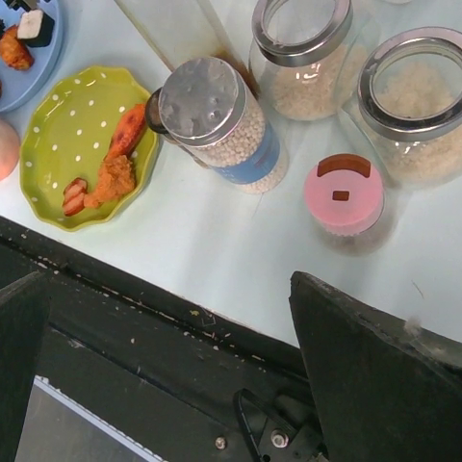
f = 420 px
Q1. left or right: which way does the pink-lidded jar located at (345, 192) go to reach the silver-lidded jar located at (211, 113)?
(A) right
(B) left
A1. B

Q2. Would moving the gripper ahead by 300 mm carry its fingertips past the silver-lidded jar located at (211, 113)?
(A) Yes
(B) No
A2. A

